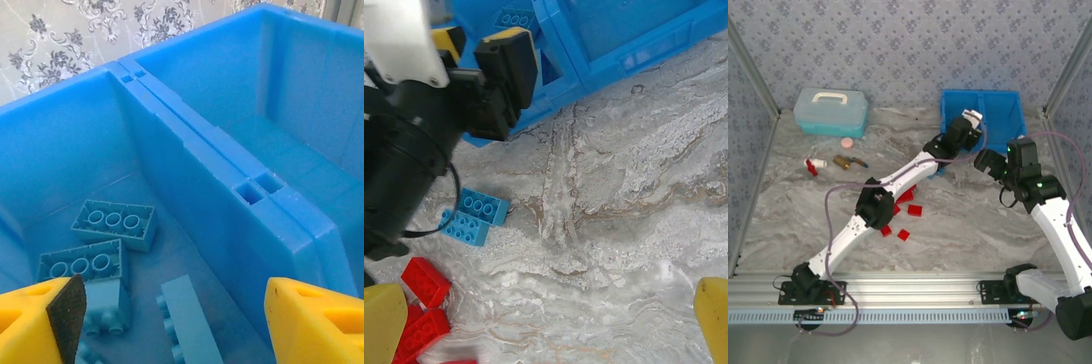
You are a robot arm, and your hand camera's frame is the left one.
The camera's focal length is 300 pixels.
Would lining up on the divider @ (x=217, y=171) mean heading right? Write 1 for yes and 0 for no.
1
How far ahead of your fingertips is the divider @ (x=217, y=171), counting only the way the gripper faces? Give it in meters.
0.059 m.
